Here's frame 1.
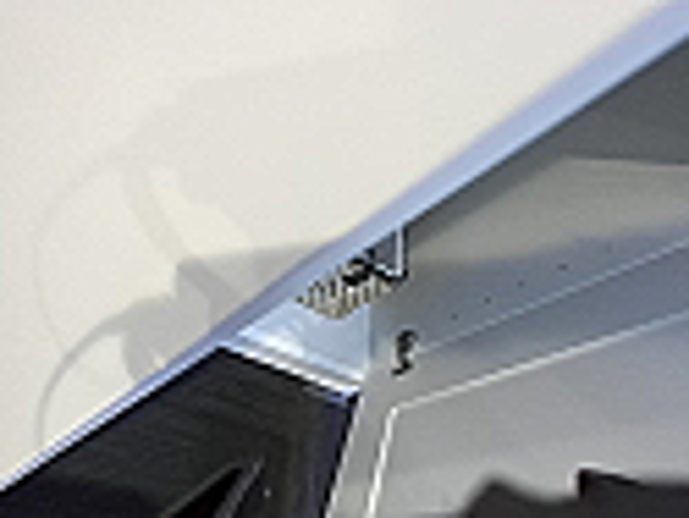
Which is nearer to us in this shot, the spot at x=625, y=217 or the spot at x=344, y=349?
the spot at x=625, y=217
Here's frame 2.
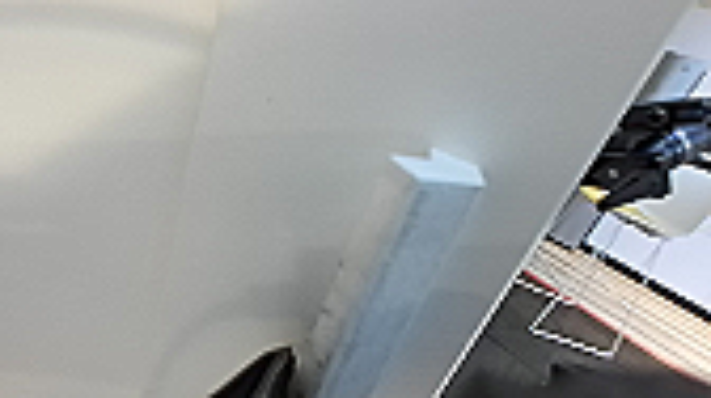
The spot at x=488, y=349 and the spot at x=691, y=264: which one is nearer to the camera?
the spot at x=488, y=349
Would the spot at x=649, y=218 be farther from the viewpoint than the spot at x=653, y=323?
no
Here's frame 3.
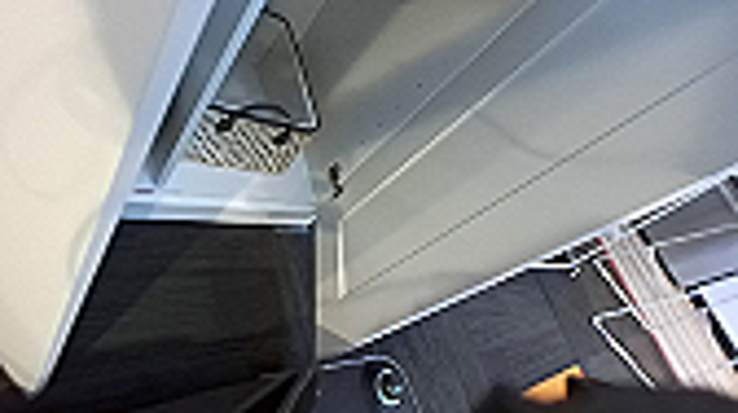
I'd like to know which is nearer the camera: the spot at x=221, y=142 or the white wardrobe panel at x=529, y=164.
the white wardrobe panel at x=529, y=164
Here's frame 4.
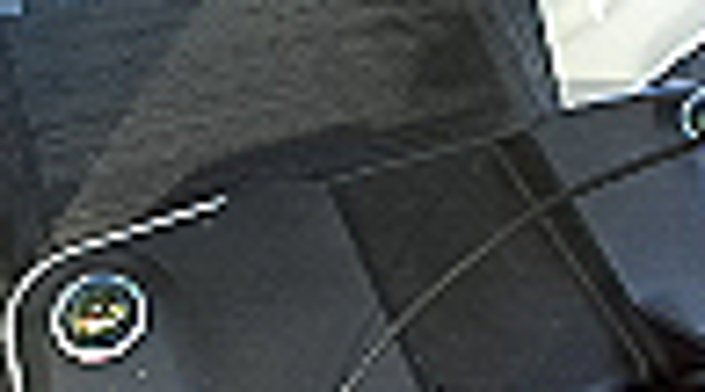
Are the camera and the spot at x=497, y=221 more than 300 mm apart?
yes
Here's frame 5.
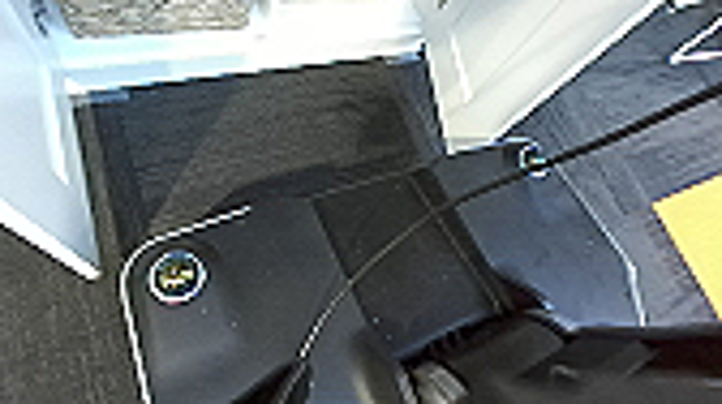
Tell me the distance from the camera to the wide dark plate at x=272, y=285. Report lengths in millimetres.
436 mm
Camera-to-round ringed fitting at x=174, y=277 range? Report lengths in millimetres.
405 mm
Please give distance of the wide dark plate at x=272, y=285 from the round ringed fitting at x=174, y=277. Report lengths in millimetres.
103 mm
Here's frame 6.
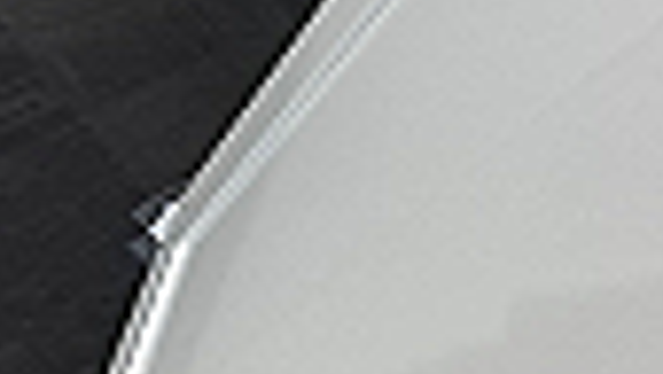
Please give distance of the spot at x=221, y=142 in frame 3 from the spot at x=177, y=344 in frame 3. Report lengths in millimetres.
424 mm
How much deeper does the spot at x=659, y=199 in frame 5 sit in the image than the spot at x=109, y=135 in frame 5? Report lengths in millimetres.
392 mm
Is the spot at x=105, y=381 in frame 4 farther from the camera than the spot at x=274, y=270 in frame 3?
no
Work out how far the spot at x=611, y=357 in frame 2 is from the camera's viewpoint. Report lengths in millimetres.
2153 mm
